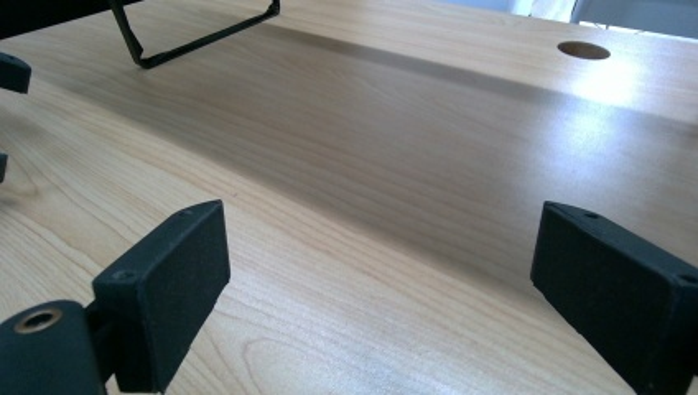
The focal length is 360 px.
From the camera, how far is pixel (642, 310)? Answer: I'd say 6.5cm.
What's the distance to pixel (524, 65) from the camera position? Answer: Looks like 34.5cm.
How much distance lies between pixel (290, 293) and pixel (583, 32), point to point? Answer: ~45.3cm
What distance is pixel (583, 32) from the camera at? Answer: It's 41.0cm away.
